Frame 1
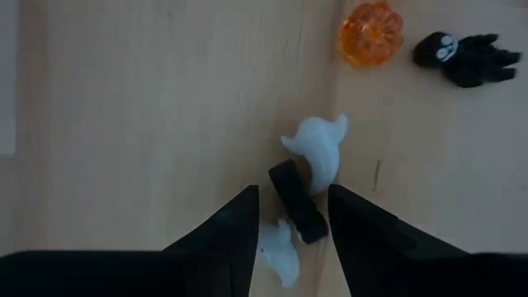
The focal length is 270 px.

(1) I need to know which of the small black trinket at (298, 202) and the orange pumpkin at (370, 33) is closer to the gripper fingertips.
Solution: small black trinket
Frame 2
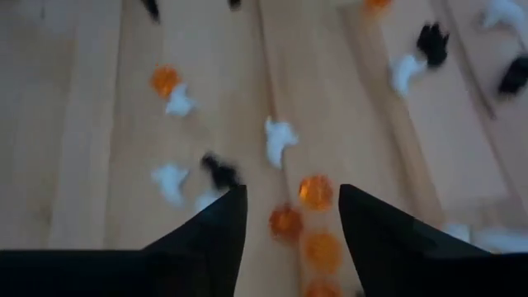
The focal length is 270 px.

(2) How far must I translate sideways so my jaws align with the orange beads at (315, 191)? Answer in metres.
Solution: right 0.021
